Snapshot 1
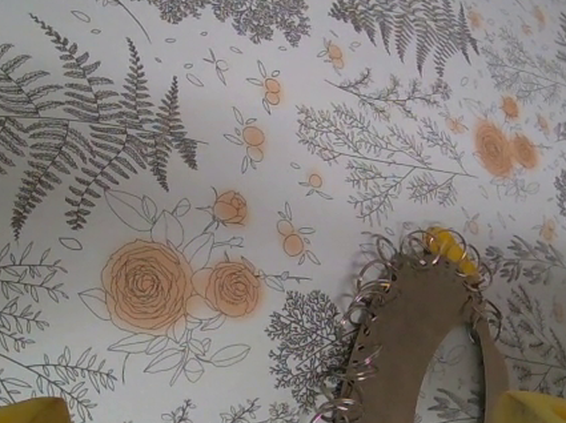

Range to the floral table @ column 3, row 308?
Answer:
18.8 cm
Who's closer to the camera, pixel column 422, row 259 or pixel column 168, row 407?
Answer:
pixel column 168, row 407
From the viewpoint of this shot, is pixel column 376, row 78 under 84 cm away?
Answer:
yes
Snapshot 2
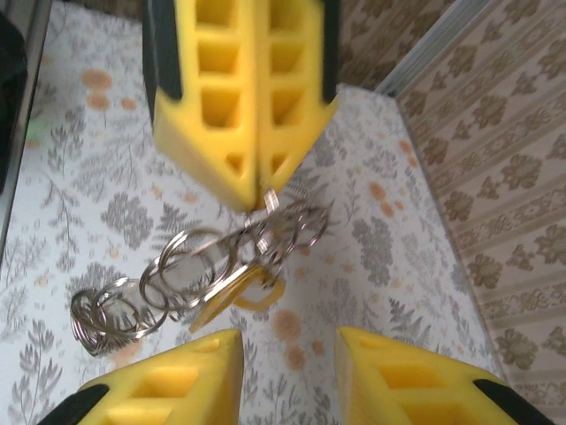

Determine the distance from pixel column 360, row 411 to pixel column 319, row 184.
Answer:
53.7 cm
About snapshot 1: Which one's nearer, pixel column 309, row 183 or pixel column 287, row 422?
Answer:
pixel column 287, row 422
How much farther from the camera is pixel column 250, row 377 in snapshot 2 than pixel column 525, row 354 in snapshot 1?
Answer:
5.5 cm
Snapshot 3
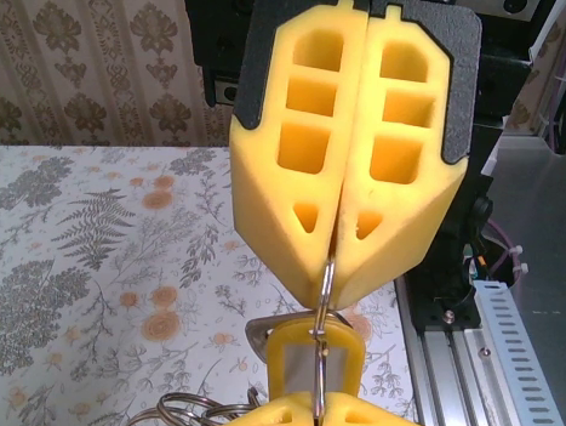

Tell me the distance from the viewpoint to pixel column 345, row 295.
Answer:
9.3 cm
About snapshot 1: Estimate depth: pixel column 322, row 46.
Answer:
32.8 cm
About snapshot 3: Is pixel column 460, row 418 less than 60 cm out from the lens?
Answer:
yes
